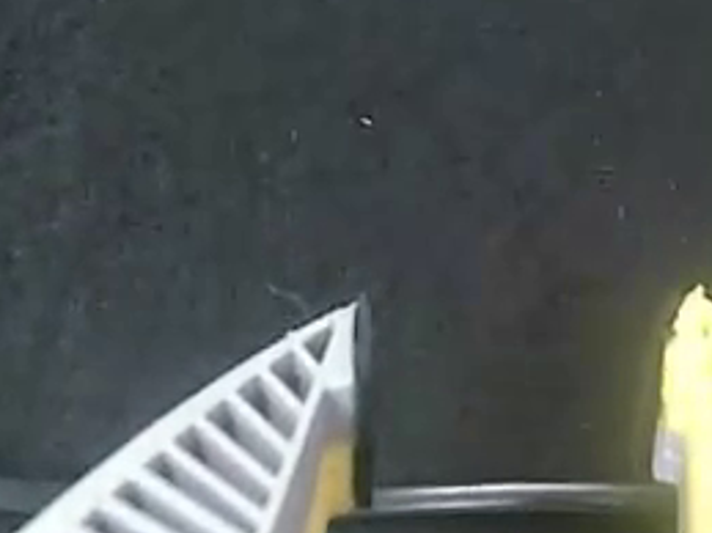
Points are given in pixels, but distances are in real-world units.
straight-line distance the spot at (28, 435) to the spot at (314, 193)	0.055 m.
straight-line distance the spot at (578, 72) to the spot at (141, 229)	0.077 m.
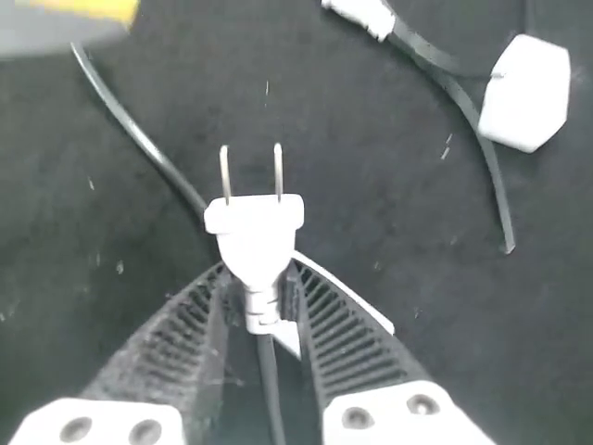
straight-line distance the white two-prong plug near (251, 221) to the white outlet socket near (529, 92)	0.153 m.
straight-line distance the spot at (572, 363) to the spot at (271, 59)	0.190 m.
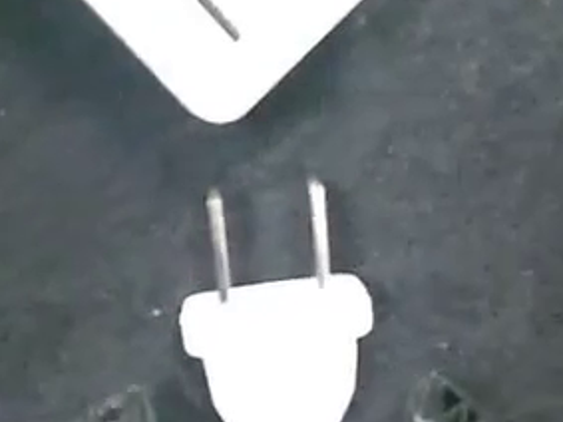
straight-line distance the plug near (279, 375) to the spot at (154, 208)	0.028 m.
straight-line distance the spot at (104, 38) to the spot at (30, 124)	0.015 m.
